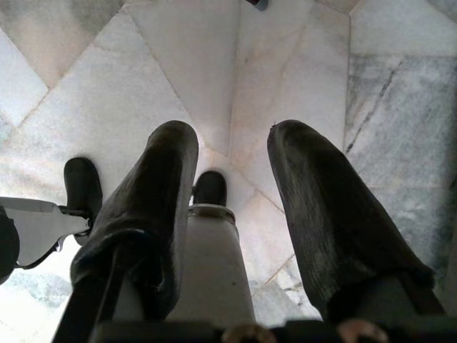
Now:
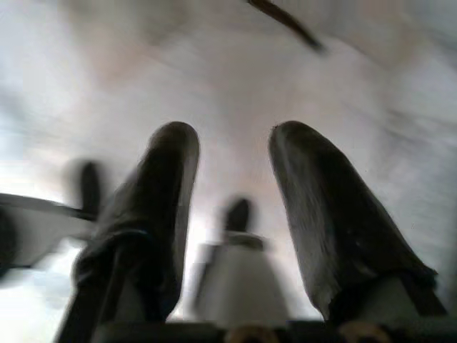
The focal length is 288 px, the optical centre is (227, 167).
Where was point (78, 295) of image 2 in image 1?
on the gripper
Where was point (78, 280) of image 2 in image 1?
on the gripper
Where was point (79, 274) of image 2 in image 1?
on the gripper
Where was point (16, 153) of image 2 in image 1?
out of view
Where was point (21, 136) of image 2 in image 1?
out of view
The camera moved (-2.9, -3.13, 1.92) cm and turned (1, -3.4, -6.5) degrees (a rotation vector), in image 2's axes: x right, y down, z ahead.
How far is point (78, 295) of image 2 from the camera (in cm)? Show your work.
Match in image 1: it moves with the camera, so can't triangulate
Depth ≈ 6.8 cm
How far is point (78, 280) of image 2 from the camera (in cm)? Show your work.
Match in image 1: it moves with the camera, so can't triangulate
Depth ≈ 7.1 cm
